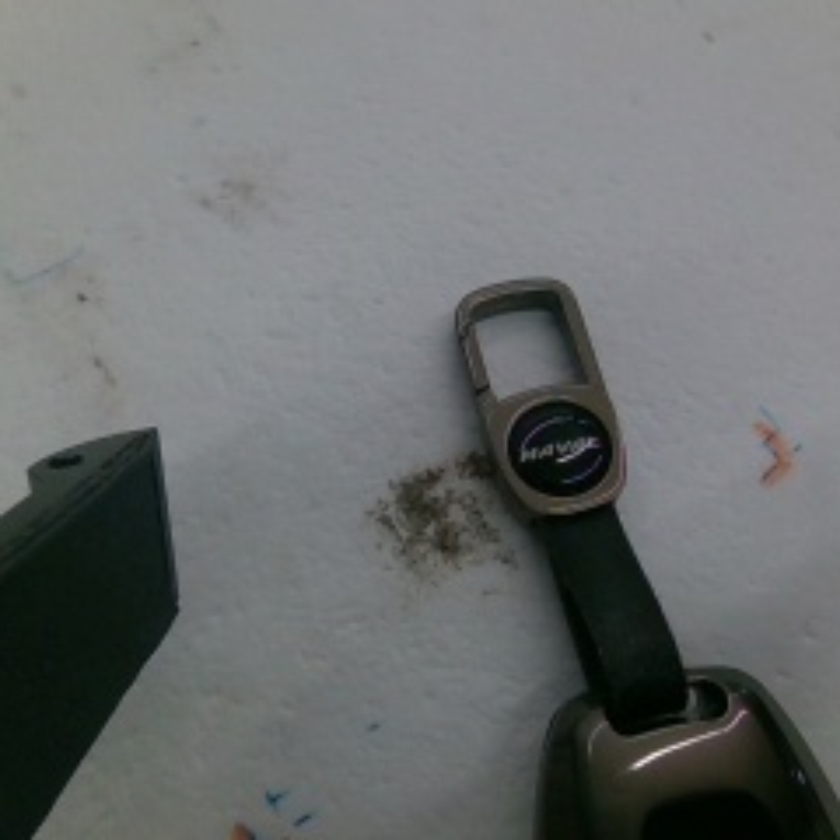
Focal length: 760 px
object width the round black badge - 0.016 meters
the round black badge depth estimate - 0.117 meters
